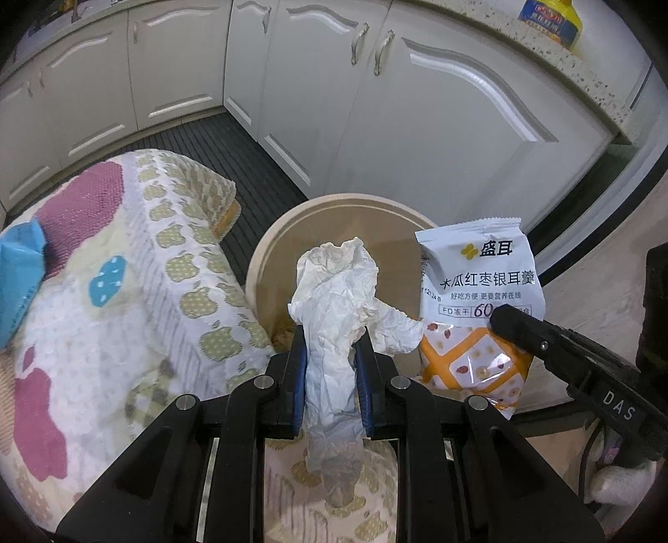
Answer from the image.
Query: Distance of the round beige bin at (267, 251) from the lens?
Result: 0.235 m.
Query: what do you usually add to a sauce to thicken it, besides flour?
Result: Cornstarch
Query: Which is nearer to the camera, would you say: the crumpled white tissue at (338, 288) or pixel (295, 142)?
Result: The crumpled white tissue at (338, 288).
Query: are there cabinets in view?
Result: Yes, there are cabinets along the back.
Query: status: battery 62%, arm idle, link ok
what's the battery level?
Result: 62%
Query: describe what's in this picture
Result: A black gripper holds a crumpled white tissue over a round beige bin, with a patterned cloth, a snack-style packet and white cabinets around it.
